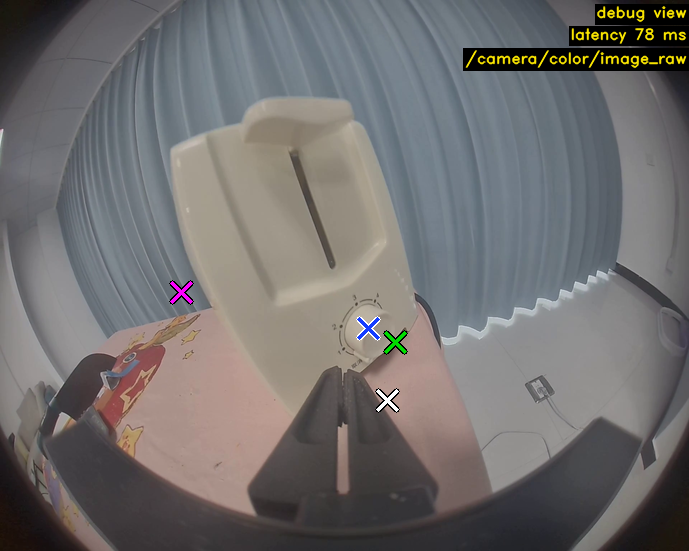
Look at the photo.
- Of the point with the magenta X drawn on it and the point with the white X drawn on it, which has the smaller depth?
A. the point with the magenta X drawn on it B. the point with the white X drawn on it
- B
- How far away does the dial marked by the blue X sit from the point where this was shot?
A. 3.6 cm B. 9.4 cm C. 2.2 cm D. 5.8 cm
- B
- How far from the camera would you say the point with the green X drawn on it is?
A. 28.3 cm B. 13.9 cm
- B
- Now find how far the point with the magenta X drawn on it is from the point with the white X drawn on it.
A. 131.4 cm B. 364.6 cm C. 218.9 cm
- A
